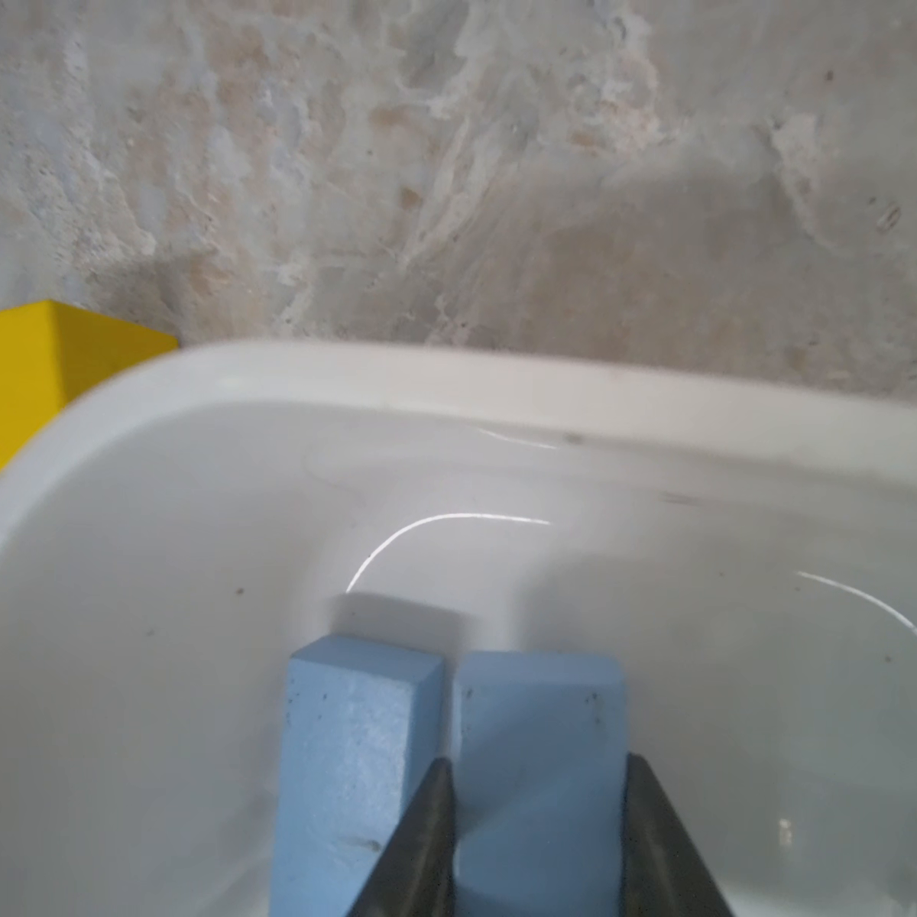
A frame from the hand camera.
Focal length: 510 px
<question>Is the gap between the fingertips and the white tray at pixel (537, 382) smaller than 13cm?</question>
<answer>Yes</answer>
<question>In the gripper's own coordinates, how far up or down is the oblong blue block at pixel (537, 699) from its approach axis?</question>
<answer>2.2cm up</answer>
